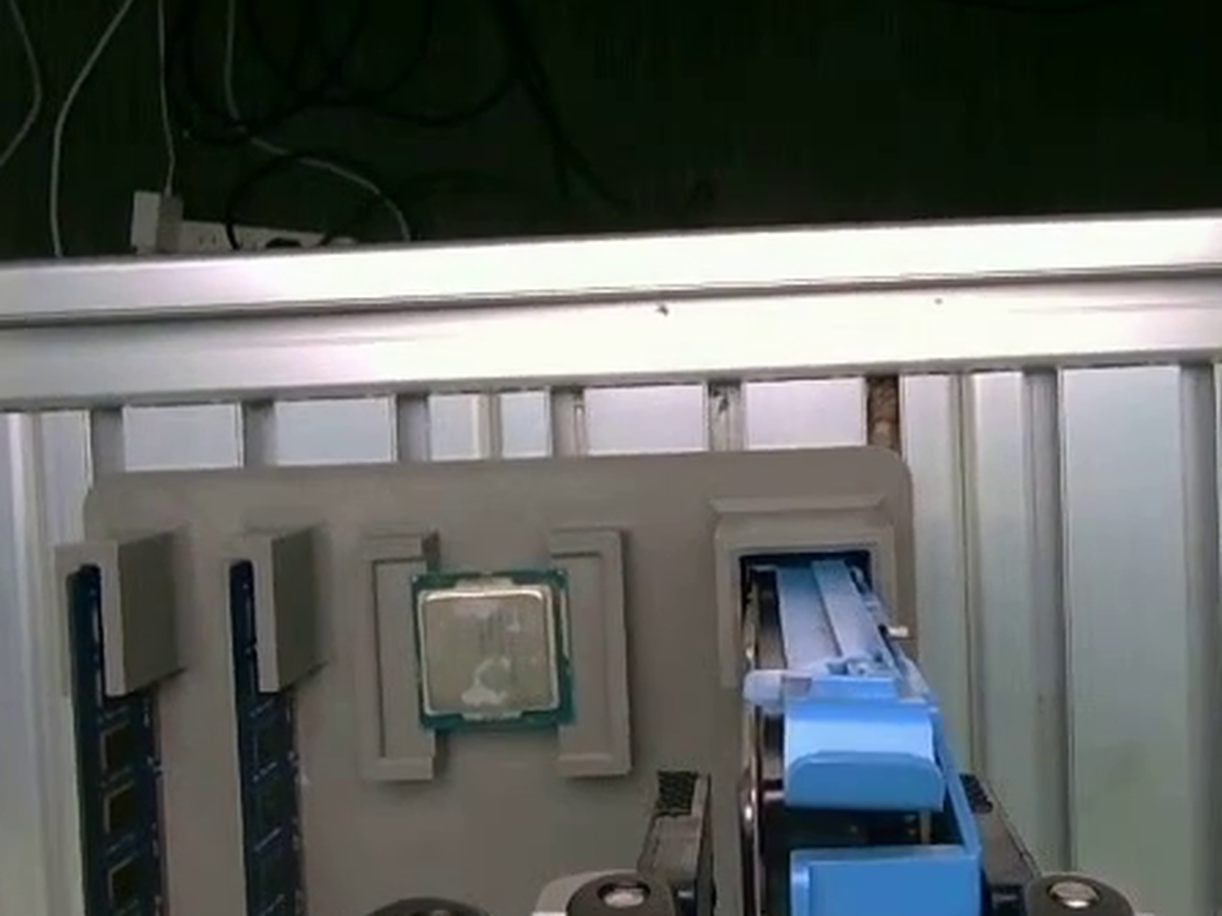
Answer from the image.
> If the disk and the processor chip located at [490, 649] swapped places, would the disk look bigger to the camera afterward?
No
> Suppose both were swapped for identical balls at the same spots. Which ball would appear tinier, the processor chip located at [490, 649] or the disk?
The processor chip
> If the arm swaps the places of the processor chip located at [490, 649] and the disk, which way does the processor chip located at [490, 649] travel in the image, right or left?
Right
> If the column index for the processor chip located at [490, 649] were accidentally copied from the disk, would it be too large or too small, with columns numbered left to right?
Too large
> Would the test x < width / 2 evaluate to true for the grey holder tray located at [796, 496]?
No
